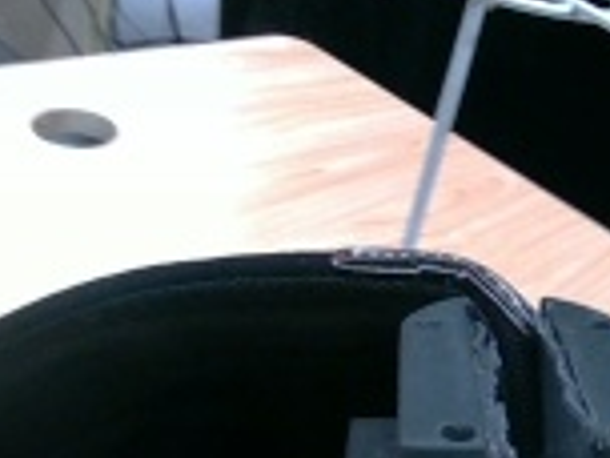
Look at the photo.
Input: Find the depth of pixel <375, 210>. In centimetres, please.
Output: 52.9 cm
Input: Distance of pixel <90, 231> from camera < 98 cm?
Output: Yes
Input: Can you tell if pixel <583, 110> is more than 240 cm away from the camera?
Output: No
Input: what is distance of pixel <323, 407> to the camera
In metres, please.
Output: 0.168 m
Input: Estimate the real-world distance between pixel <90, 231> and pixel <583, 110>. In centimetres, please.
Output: 86.5 cm
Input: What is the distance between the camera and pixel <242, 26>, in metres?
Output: 1.547 m
